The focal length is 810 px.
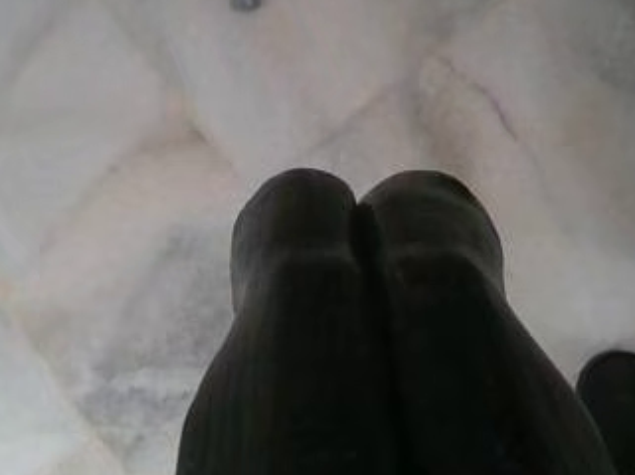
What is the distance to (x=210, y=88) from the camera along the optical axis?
71.0 centimetres

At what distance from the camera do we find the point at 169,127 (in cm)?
71.4

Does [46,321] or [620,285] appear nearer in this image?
[620,285]

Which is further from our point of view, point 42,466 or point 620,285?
point 42,466

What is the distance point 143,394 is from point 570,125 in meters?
0.418

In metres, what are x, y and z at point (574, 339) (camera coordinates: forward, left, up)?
(0.649, -0.200, -0.078)

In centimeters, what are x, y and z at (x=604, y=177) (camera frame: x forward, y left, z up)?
(65.0, -22.6, 4.8)

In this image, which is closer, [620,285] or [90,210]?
[620,285]

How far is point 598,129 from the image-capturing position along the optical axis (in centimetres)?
65.2

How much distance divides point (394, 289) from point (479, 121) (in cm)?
61.8

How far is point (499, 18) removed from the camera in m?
0.670

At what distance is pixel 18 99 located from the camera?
74.8cm

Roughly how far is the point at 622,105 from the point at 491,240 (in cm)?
61.5

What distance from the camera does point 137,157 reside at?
0.719 meters

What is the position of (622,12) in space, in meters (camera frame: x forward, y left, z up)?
(0.655, -0.246, 0.182)

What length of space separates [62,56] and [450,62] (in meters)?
0.353

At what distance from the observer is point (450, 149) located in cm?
66.9

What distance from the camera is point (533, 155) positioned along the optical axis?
0.659 metres

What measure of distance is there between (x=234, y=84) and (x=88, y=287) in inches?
8.66

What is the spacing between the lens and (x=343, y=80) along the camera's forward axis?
688 mm

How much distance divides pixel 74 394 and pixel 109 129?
0.767ft
